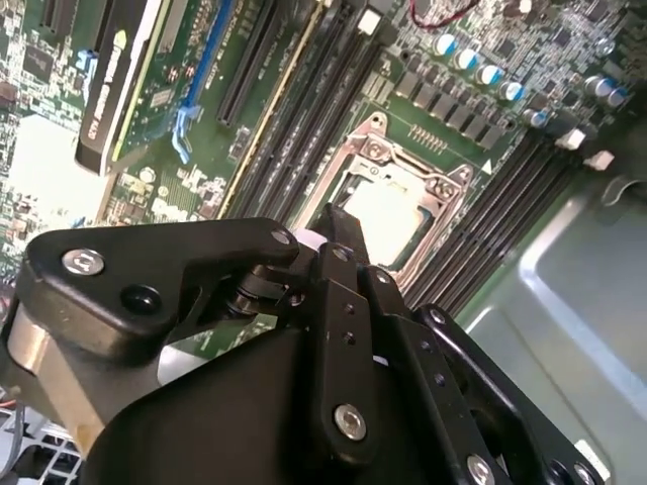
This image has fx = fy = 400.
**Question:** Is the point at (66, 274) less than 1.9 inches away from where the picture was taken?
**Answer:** No

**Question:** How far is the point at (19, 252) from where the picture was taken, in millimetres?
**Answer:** Maybe 229 millimetres.

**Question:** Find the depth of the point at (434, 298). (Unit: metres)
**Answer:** Roughly 0.249 metres from the viewpoint.

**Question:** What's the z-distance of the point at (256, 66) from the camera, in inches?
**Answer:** 7.3 inches or so.

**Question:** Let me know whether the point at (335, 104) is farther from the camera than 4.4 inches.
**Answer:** Yes

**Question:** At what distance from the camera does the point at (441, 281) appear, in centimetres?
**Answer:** 24.4 centimetres or so.

